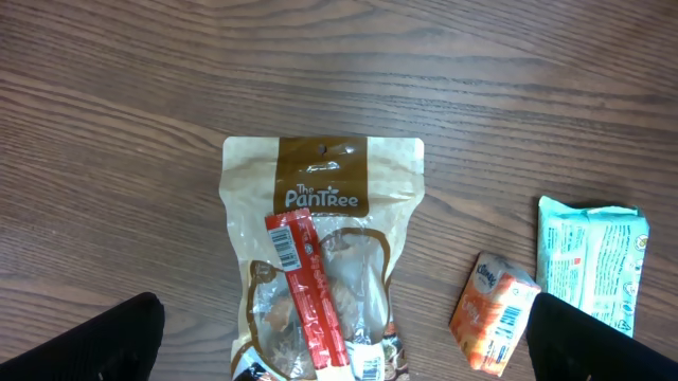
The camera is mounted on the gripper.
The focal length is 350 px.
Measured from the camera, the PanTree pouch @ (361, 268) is 265 mm away.
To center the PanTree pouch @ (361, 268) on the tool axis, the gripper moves 17 mm to the right and 98 mm down.
